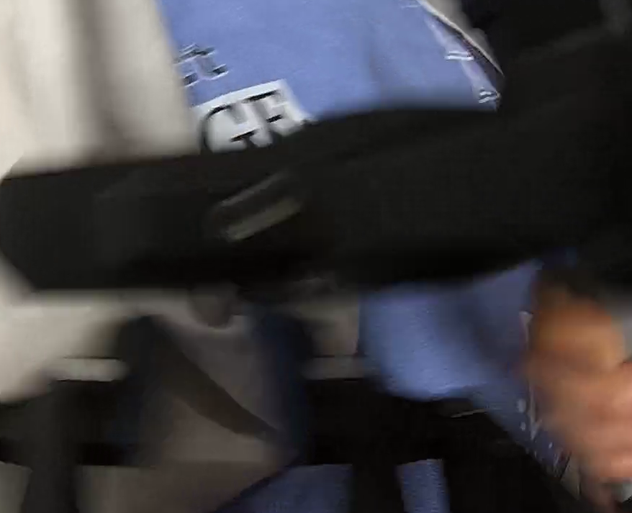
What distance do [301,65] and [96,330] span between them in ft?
0.525

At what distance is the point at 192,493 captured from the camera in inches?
4.27

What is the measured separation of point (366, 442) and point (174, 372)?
6.4 centimetres

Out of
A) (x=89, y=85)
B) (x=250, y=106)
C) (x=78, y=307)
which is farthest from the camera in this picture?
(x=250, y=106)

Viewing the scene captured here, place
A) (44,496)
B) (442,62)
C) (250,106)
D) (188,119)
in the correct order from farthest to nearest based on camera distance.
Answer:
1. (442,62)
2. (250,106)
3. (188,119)
4. (44,496)

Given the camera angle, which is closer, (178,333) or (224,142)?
(178,333)

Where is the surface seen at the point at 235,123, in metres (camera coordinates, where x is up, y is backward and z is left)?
(0.053, -0.168, 0.032)

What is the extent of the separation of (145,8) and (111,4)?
15 millimetres

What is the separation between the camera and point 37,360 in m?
0.098

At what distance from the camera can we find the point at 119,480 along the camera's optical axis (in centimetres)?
9.9

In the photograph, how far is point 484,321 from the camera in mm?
210

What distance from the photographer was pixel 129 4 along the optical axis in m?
0.148

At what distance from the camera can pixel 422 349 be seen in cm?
17.9

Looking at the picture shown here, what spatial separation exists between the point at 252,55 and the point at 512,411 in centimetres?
21.7

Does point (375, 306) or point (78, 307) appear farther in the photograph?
point (375, 306)

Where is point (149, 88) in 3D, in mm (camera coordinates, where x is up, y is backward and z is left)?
(61, -145, 60)

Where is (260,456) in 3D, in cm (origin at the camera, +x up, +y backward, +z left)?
(-6.0, -12.2, 1.3)

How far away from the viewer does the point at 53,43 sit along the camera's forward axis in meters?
0.128

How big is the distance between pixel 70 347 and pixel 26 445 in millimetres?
47

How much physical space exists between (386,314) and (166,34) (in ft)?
0.491

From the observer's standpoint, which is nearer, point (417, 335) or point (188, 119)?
point (188, 119)

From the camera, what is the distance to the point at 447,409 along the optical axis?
8.7 centimetres

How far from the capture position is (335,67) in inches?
8.66
